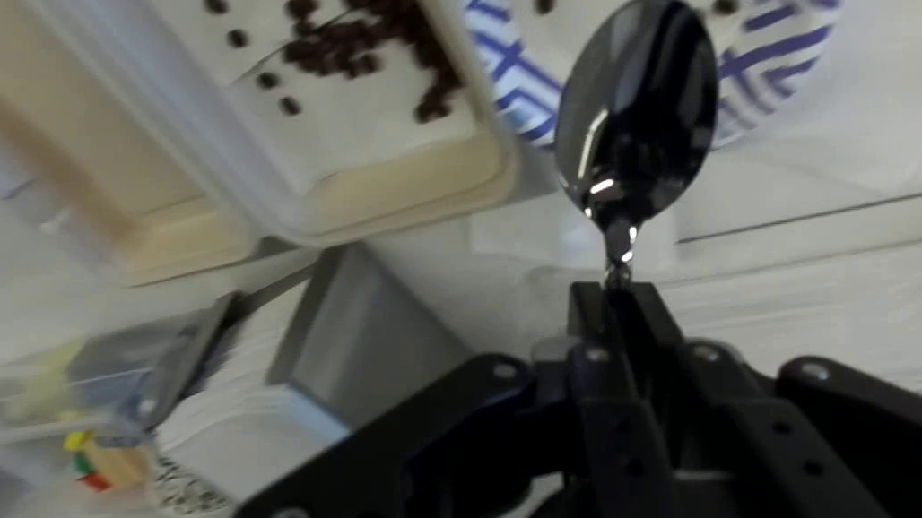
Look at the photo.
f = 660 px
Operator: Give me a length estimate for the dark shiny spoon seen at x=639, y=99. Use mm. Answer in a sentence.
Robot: The longest side of the dark shiny spoon seen at x=639, y=99 is approximately 49 mm.
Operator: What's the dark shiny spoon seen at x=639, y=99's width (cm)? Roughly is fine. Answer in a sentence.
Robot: Width-wise, the dark shiny spoon seen at x=639, y=99 comes in at 3 cm.
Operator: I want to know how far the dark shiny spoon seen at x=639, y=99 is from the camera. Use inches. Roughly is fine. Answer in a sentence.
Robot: The dark shiny spoon seen at x=639, y=99 sits 6 in from the camera.
